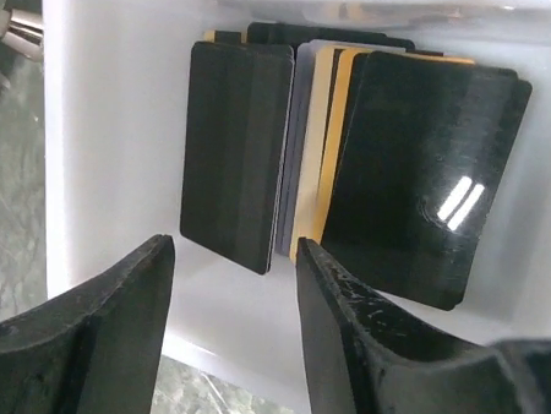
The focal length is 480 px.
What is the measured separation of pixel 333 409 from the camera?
0.292ft

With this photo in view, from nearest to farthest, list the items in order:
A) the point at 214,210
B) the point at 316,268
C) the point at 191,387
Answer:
1. the point at 316,268
2. the point at 214,210
3. the point at 191,387

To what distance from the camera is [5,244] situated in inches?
12.37

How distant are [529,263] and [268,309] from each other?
10.0cm

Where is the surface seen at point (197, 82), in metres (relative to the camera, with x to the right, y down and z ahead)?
(-0.031, -0.050, 0.189)

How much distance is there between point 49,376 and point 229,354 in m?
0.110

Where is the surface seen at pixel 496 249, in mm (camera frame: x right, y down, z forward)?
(81, 15, 180)

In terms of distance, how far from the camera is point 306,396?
15.3 cm

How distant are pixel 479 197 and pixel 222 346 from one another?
10.2 centimetres

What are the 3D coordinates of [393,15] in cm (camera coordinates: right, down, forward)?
(3.3, -5.3, 13.3)

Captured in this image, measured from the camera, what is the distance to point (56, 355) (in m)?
0.065

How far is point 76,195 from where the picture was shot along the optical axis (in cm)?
17.3

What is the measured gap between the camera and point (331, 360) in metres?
0.091

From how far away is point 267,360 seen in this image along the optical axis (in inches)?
6.59

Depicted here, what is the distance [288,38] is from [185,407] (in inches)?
8.00

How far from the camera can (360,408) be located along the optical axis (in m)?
0.068

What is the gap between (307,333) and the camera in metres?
0.125

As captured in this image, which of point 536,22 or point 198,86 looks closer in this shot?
point 536,22

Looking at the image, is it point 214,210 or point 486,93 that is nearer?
point 486,93

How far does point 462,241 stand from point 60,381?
0.141 m

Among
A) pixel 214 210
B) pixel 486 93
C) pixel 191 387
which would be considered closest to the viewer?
pixel 486 93

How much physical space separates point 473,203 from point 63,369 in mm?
139

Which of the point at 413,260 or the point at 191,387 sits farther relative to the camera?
the point at 191,387
